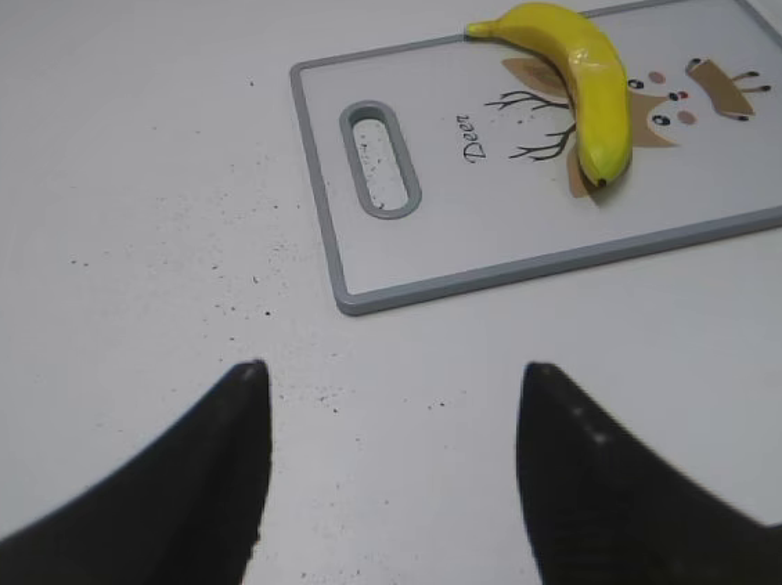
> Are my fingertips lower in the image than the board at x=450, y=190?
Yes.
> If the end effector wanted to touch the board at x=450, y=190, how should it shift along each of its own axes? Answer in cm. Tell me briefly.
Shift 3.9 cm right, 5.4 cm down and 31.7 cm forward.
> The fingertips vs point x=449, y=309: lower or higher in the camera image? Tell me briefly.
In the camera image, the fingertips appear lower than point x=449, y=309.
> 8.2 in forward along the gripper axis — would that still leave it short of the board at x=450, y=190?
yes
